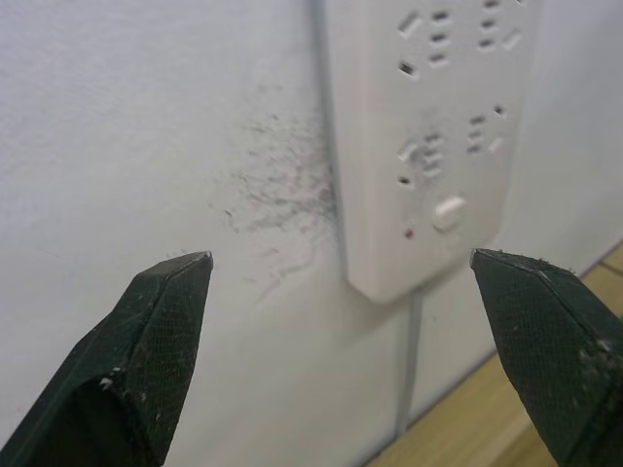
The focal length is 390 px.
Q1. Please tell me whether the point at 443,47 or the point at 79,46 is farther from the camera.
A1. point at 443,47

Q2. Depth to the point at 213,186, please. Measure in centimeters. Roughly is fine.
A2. 14

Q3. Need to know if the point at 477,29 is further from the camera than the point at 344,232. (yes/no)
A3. no

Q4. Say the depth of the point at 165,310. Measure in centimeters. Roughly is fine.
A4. 7

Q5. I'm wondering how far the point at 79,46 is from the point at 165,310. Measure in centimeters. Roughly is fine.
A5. 8

